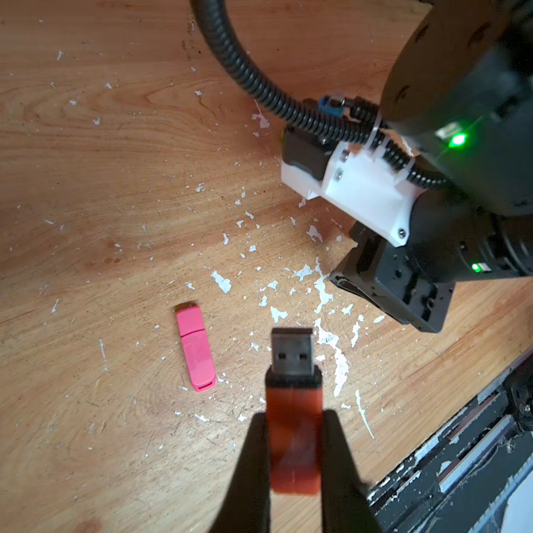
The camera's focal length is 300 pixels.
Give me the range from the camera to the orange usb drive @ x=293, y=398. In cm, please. 8.1 centimetres.
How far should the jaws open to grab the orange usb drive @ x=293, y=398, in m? 0.015 metres.
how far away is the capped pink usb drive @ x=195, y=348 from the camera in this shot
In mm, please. 225 millimetres.
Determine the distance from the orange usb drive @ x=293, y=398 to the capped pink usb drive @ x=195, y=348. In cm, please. 16.6 centimetres.
